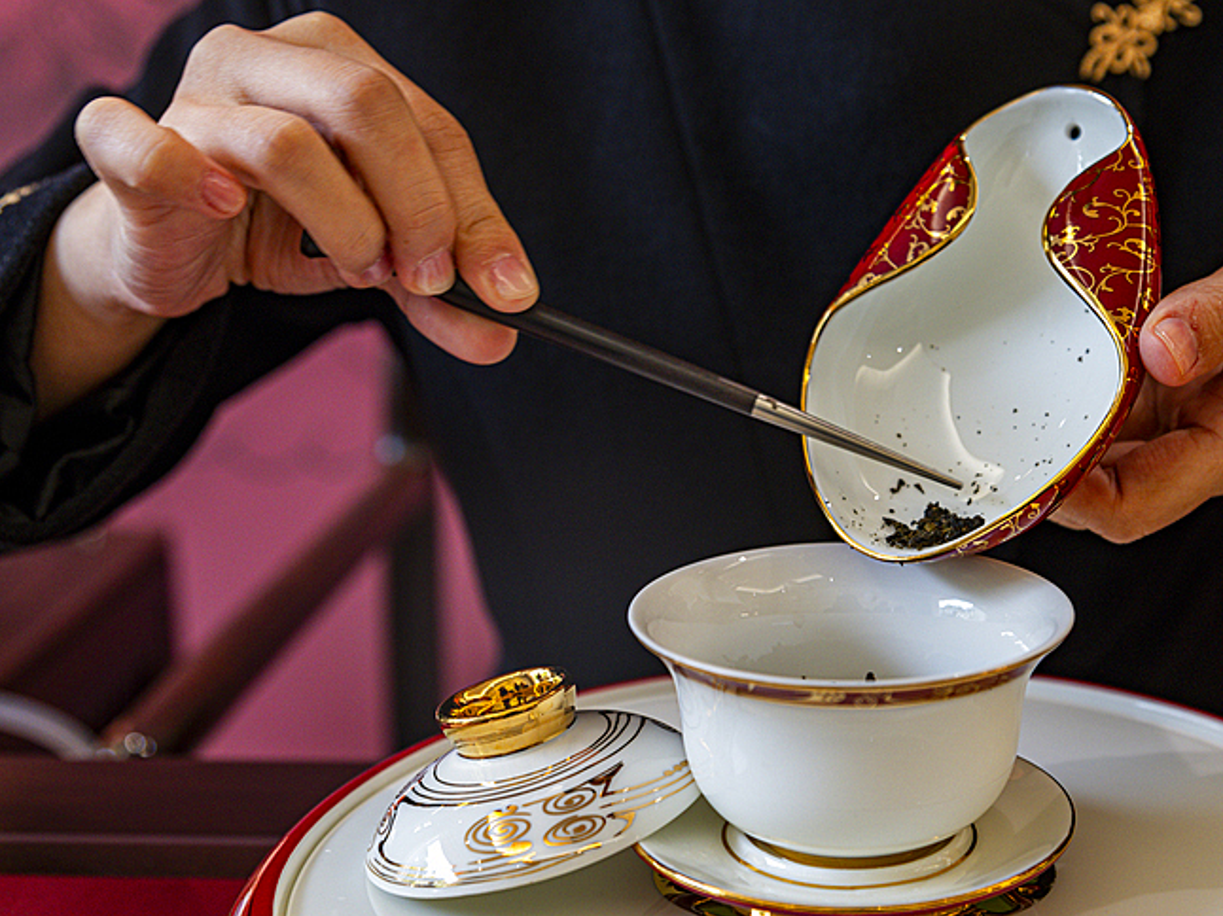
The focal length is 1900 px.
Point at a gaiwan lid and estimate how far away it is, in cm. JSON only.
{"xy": [527, 790], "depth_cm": 40.9}
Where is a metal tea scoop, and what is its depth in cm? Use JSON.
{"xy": [674, 371], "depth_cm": 46.6}
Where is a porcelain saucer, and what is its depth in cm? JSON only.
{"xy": [869, 892], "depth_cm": 39.6}
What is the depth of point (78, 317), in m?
0.584
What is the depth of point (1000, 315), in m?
0.548
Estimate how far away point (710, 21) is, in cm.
67.9
